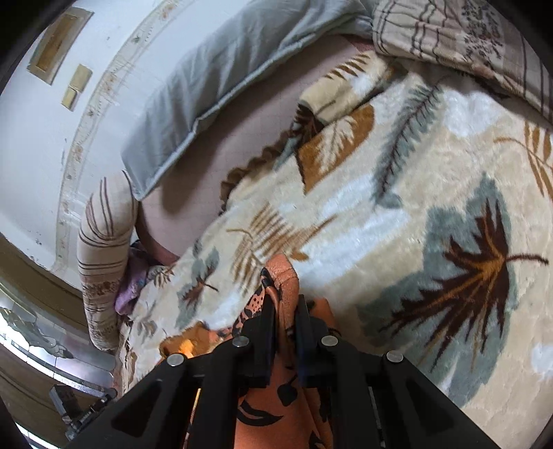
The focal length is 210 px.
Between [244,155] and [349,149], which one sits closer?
[349,149]

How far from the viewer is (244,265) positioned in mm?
283

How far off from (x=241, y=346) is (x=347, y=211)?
0.170 meters

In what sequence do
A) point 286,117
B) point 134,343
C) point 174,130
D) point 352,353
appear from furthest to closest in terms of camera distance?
point 134,343
point 286,117
point 174,130
point 352,353

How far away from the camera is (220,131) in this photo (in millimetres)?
343

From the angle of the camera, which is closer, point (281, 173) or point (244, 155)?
point (281, 173)

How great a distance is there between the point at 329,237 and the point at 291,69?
31.1 centimetres

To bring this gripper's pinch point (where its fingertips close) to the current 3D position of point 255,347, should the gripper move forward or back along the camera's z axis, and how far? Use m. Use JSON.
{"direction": "back", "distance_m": 0.049}

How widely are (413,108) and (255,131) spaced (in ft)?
0.855

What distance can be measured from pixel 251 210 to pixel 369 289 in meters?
0.240

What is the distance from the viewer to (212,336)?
24.1 cm

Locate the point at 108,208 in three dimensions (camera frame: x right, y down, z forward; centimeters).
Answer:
(-38.3, -7.7, 35.3)

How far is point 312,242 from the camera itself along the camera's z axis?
0.713ft

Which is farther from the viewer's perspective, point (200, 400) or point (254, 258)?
point (254, 258)

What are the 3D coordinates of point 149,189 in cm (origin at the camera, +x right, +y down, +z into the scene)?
(-24.7, -10.1, 33.9)

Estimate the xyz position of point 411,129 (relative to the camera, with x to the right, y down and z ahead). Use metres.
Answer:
(0.148, -0.129, 0.181)

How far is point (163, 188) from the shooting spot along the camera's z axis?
41.1 cm

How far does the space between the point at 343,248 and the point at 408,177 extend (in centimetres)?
9.2

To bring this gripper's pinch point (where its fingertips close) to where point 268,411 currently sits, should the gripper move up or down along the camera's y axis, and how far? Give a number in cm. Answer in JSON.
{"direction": "down", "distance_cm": 4.8}

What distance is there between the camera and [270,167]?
1.100 ft

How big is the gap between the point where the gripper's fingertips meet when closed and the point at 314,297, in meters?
0.062

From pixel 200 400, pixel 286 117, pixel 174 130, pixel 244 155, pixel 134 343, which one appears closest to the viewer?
pixel 200 400

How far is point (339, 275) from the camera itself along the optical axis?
17.5cm

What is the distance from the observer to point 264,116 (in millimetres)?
325

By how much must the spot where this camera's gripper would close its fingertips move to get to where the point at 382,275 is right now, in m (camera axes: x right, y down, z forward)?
(0.078, -0.011, 0.021)

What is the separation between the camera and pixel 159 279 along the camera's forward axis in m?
0.502

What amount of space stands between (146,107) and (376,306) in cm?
42.4
